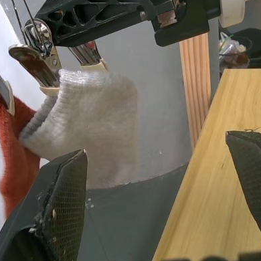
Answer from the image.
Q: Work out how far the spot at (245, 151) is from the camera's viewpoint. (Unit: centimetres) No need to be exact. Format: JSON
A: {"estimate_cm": 9}
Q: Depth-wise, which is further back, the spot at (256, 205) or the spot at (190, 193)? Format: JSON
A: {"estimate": "spot at (190, 193)"}
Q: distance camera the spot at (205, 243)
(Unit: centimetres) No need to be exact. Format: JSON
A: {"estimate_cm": 26}
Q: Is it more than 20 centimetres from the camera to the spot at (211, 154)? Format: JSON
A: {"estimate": true}
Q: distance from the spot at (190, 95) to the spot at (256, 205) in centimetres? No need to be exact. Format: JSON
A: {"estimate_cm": 42}
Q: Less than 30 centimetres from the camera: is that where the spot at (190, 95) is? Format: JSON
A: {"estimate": false}
